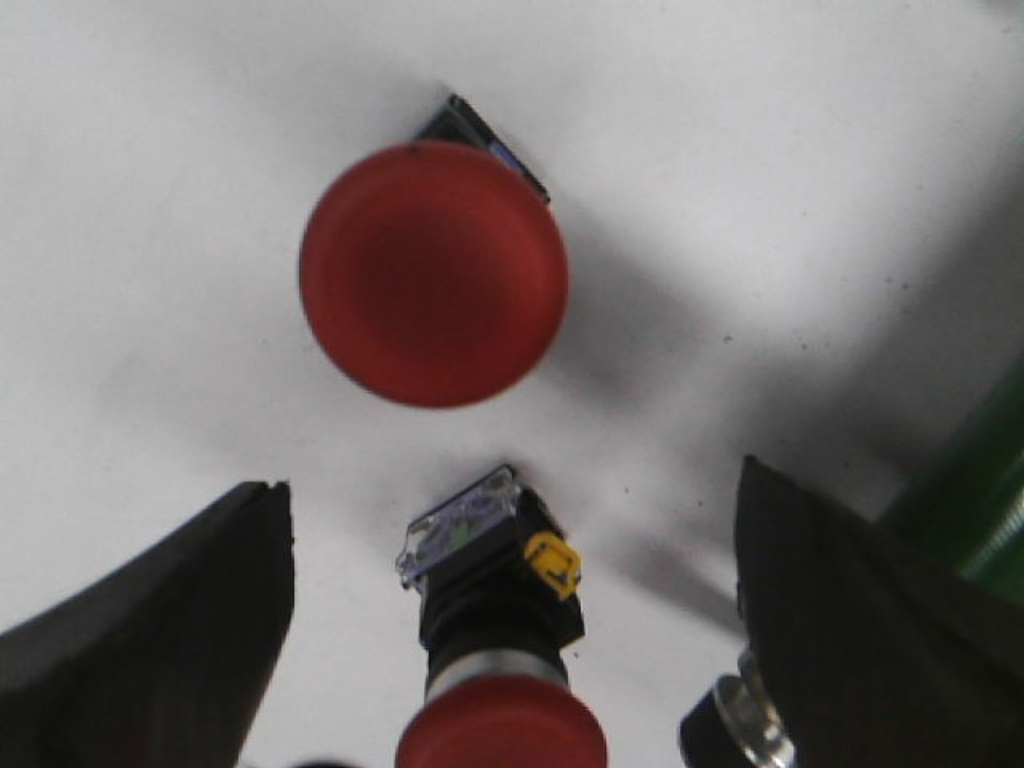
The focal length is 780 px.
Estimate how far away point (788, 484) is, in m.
0.107
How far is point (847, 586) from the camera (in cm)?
8.9
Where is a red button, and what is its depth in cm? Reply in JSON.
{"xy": [436, 271], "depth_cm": 11.0}
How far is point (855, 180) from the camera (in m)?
0.186
